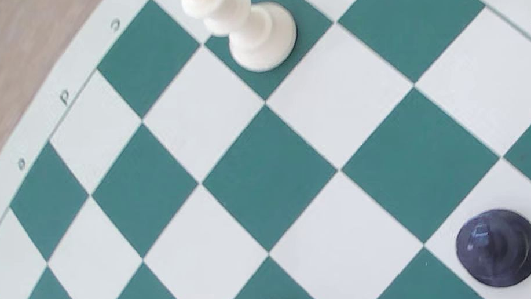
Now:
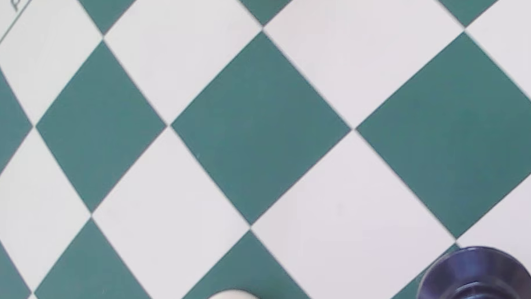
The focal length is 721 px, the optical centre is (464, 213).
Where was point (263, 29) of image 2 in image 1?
[265, 103]
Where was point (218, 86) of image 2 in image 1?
[235, 150]
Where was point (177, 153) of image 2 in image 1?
[208, 204]
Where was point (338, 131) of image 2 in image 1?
[328, 173]
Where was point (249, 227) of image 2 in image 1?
[267, 254]
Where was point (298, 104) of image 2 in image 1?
[297, 156]
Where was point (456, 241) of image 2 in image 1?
[423, 245]
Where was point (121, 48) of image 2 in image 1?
[157, 128]
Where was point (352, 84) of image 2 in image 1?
[335, 136]
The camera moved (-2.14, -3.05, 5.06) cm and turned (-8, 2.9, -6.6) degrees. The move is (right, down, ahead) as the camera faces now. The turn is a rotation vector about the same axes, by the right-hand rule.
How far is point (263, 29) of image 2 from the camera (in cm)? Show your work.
Same point in image 1: (265, 103)
Lens distortion: too large to triangulate
Depth ≈ 17.6 cm
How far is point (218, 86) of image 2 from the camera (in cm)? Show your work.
Same point in image 1: (235, 150)
Lens distortion: too large to triangulate
Depth ≈ 17.7 cm
